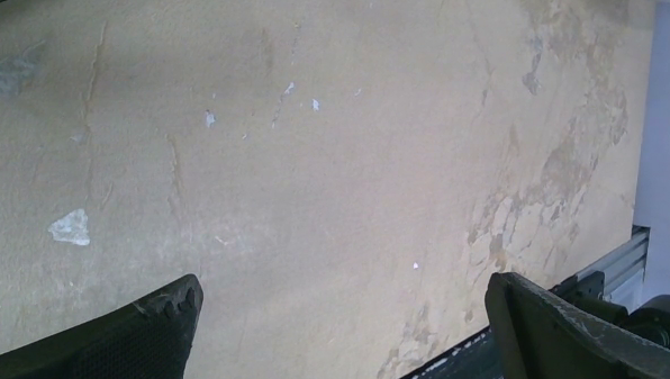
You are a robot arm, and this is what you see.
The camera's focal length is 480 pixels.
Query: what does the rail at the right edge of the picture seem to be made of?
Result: metal, maybe aluminum
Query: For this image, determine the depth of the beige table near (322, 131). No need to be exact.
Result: 31 centimeters
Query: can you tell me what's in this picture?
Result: a worn beige surface with peeling patches and small pale flecks, with two dark gripper fingers at the bottom and a metal rail on the right.
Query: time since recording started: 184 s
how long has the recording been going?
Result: 184 seconds
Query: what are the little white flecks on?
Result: the worn beige surface
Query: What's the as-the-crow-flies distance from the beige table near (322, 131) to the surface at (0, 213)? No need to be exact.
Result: 17 centimeters
